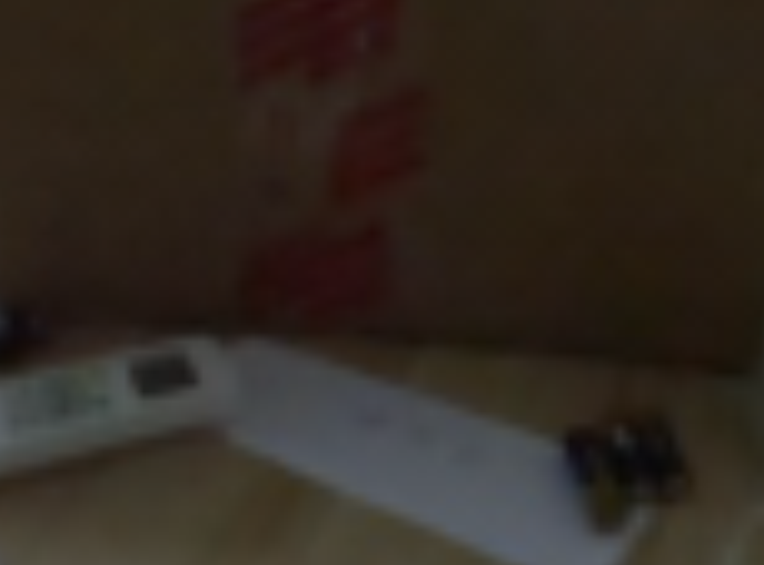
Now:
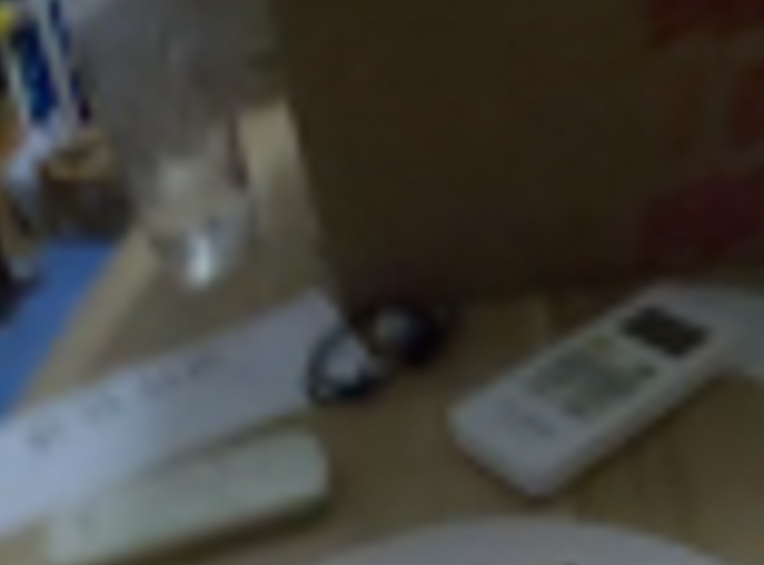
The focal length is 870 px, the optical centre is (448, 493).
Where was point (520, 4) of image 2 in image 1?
[125, 36]
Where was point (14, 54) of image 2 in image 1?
hidden
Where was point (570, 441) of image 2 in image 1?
out of view
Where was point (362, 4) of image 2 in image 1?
[5, 30]
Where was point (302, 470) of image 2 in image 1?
out of view
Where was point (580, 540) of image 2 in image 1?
out of view
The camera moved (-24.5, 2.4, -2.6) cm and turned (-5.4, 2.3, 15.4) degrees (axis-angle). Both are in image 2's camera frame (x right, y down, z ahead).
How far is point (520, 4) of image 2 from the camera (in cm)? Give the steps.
Same point in image 1: (125, 36)
Lens distortion: too large to triangulate
Estimated depth ~ 33.6 cm
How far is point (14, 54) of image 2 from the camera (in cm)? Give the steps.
Same point in image 1: hidden, so can't triangulate
Estimated depth ~ 251.7 cm
